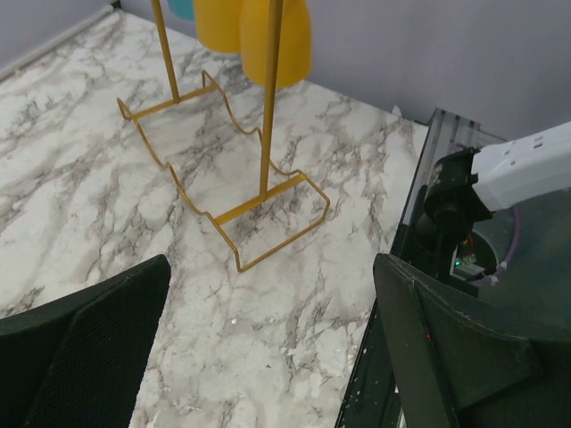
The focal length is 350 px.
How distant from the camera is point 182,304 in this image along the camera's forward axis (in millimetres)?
427

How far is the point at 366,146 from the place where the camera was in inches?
24.34

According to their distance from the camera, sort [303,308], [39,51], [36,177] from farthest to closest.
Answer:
[39,51] > [36,177] > [303,308]

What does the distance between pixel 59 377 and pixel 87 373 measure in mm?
12

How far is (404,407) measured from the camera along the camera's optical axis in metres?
0.113

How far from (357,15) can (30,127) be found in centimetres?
57.7

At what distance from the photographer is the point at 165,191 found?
514mm

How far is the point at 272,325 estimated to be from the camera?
0.427m

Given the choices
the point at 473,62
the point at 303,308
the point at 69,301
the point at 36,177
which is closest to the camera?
the point at 69,301

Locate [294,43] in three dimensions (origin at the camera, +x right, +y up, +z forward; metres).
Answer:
(0.006, 0.183, 0.362)

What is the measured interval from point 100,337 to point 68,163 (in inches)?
20.57

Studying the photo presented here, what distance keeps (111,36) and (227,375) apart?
2.279 ft

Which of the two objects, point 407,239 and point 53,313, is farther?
point 407,239

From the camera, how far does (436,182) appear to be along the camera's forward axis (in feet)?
1.379

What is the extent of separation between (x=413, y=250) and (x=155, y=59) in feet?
1.947

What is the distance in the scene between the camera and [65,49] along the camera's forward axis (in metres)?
0.663

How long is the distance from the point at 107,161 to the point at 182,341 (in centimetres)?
30.2

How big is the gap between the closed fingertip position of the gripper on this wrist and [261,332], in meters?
0.298

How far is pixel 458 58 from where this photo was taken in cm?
60.4

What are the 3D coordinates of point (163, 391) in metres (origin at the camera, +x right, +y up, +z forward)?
(-0.135, -0.186, 0.373)

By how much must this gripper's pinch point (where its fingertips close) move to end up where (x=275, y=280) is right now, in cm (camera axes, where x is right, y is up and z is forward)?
(-1.1, -6.2, 31.0)

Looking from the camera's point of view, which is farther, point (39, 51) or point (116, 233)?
point (39, 51)

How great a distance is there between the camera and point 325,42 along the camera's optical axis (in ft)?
2.217

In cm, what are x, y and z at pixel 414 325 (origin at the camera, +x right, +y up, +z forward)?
(3.7, -3.1, 10.3)

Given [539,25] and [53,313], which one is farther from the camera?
[539,25]

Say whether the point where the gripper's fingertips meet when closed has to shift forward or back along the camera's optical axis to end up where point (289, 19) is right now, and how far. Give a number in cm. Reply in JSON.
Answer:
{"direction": "forward", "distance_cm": 19.6}

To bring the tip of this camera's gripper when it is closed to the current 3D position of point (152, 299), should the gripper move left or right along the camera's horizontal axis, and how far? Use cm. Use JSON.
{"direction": "left", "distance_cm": 4.3}
